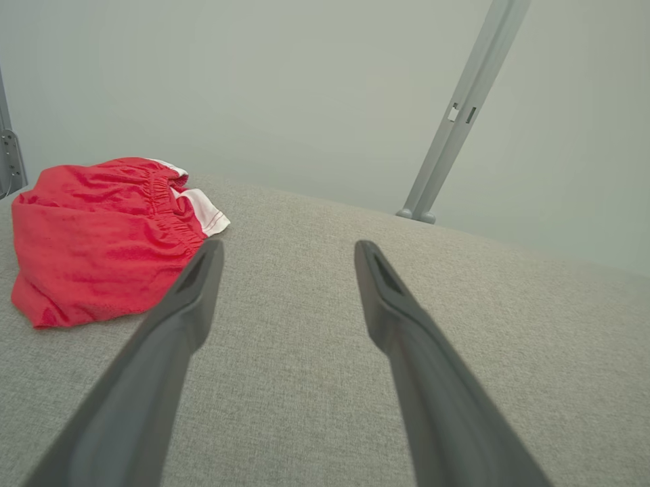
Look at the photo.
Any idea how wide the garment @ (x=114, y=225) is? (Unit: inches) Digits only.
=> 6.5
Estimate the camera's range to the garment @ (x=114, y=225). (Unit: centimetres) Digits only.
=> 24.6
